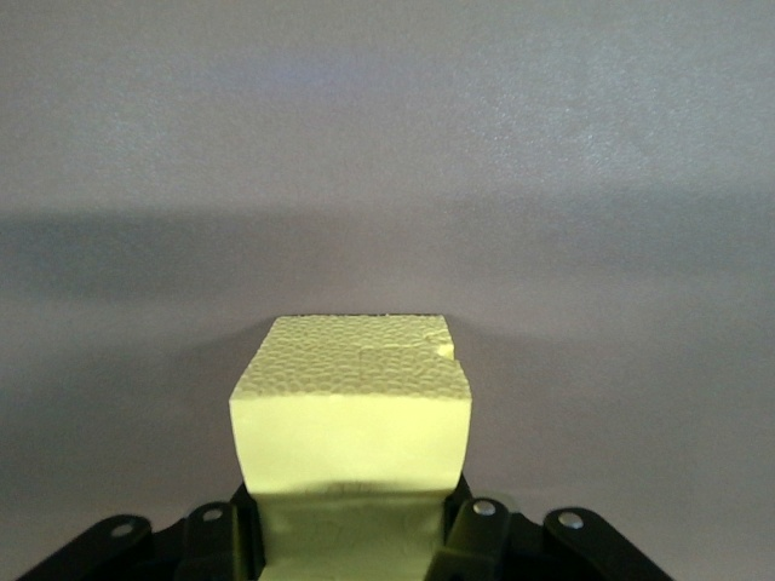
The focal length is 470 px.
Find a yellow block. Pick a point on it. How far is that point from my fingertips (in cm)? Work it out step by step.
Where the fingertips would meet: at (359, 463), depth: about 16.4 cm
Yellow block: at (351, 406), depth: about 10.5 cm
Ahead = object depth - fingertip depth = 10.5 - 16.4 = -5.9 cm
Right of the fingertips: about 0.2 cm
Down from the fingertips: about -3.4 cm
Distance = sqrt(ahead^2 + right^2 + down^2) = sqrt((-5.9)^2 + 0.2^2 + (-3.4)^2) = 6.8 cm
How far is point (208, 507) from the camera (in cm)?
11.5
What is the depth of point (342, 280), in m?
0.17
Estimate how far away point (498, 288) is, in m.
0.17
